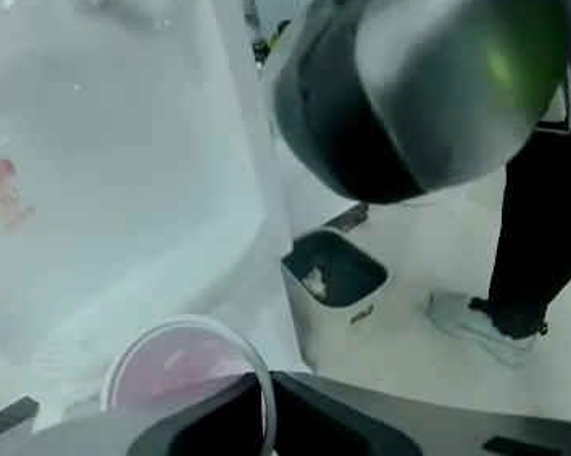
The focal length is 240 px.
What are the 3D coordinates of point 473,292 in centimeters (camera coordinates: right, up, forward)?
(59.4, -18.5, 65.9)

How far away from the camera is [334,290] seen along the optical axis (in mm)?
581

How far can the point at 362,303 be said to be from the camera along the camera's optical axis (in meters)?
0.48

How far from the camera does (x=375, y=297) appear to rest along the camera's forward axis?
1.628 ft

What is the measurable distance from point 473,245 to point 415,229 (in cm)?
22.7

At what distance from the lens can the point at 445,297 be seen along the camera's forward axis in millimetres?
639

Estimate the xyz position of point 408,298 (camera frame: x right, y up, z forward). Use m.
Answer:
(0.371, -0.203, 0.676)

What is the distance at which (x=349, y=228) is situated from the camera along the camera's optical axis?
86.2 cm

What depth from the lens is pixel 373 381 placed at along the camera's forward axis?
20.58 inches

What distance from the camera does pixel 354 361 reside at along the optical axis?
56.7cm

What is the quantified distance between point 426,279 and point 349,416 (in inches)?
30.85

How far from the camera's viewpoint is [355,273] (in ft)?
1.99

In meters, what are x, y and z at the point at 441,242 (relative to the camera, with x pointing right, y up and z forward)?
(0.555, -0.041, 0.807)

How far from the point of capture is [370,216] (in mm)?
897
